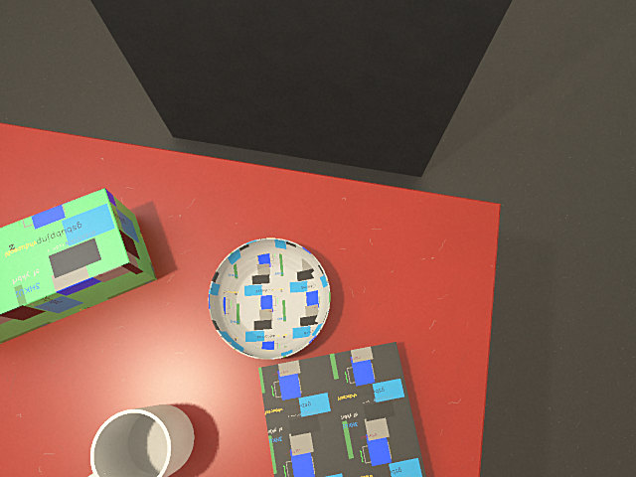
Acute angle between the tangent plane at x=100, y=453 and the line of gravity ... 0 deg
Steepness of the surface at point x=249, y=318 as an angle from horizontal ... 0 deg
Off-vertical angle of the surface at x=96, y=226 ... 90 deg
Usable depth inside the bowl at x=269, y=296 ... 3 centimetres
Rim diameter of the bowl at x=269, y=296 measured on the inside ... 13 centimetres
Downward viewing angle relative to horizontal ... 74 deg
